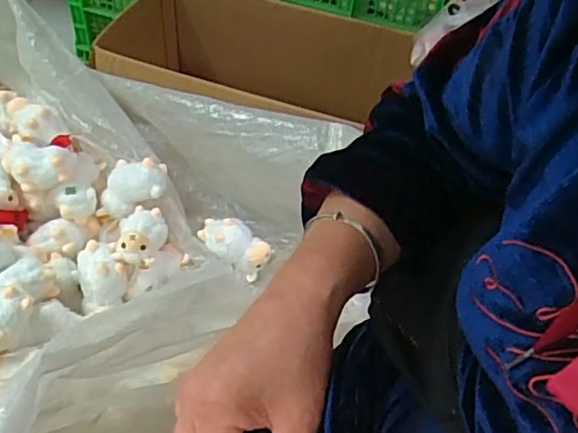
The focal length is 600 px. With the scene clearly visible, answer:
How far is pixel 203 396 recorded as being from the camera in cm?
31.5

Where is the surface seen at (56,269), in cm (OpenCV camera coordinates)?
(-33.6, 7.7, 87.3)

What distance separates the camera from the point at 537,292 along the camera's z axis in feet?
0.983

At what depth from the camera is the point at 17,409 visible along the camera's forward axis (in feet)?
1.580

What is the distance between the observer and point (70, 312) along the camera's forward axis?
0.836m

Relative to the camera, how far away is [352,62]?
115.0 cm

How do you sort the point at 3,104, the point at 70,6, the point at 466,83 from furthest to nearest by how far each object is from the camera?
the point at 70,6 → the point at 3,104 → the point at 466,83

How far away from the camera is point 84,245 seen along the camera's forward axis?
90.9 cm

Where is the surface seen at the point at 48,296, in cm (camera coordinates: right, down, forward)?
(-33.2, 11.0, 83.2)

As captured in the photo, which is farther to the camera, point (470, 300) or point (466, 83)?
point (466, 83)

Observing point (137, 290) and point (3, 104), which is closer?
point (137, 290)

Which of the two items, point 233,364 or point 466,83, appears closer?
point 233,364

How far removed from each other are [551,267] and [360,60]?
2.992 ft

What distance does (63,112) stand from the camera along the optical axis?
975mm

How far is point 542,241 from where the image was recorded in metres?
0.296

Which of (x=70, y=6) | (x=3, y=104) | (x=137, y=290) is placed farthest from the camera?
(x=70, y=6)

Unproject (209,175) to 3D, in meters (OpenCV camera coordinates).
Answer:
(-0.129, -0.066, 0.981)

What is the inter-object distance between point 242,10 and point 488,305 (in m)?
0.902

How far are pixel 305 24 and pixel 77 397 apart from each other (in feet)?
2.426

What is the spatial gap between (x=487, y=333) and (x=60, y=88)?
836 mm

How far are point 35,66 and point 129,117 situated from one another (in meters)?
0.163

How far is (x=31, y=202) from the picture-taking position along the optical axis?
3.072ft

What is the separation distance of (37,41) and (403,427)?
814 millimetres
